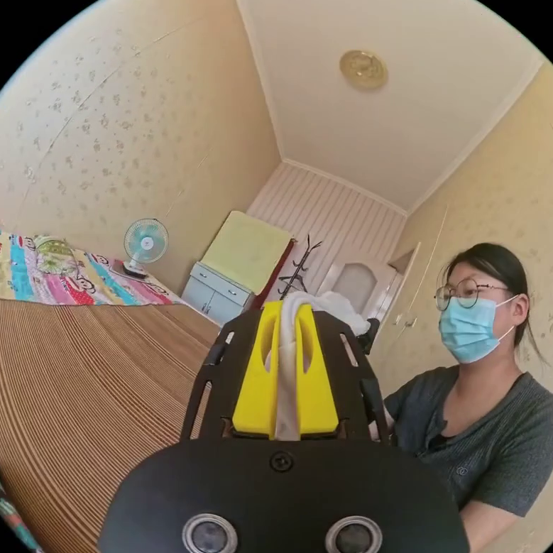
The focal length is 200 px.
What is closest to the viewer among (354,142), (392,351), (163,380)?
(163,380)

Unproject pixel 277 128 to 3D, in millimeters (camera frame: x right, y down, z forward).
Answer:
(-24, -2743, 3193)

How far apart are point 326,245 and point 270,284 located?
123.7cm

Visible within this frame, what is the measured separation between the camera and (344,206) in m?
3.638

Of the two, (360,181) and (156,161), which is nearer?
(156,161)

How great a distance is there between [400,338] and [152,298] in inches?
88.71

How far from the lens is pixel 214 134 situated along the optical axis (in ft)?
7.302

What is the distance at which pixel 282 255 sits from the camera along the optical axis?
3.210 meters

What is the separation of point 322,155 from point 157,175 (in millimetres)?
2856

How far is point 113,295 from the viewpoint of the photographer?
1.210 m

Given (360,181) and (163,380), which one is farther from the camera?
(360,181)

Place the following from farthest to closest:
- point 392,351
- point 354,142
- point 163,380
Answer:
point 354,142 → point 392,351 → point 163,380

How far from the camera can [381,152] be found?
2.609 meters

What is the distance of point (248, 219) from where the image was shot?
11.009 feet

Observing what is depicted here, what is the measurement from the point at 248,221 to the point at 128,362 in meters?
2.936

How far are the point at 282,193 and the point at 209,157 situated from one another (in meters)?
1.750

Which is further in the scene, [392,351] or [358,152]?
[358,152]

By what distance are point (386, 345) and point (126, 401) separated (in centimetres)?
207.8

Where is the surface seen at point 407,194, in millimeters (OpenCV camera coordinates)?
(2327, -1583, 3021)

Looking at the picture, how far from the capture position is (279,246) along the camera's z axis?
10.540ft

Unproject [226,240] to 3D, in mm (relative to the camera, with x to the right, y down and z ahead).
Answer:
(-845, -614, 3311)

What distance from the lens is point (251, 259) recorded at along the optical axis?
320.0cm

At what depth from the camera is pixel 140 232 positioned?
5.747 feet
